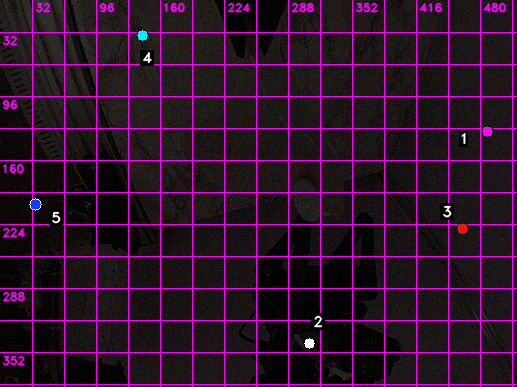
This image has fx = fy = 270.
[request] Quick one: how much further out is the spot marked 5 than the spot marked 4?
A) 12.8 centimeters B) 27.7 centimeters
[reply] A) 12.8 centimeters
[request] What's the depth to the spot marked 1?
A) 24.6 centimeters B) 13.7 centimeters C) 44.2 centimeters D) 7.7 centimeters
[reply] C) 44.2 centimeters
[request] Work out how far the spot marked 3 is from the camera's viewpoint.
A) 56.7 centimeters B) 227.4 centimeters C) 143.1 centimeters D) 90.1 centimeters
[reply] A) 56.7 centimeters
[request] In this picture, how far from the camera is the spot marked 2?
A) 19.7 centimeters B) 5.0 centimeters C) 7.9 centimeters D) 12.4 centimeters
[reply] A) 19.7 centimeters
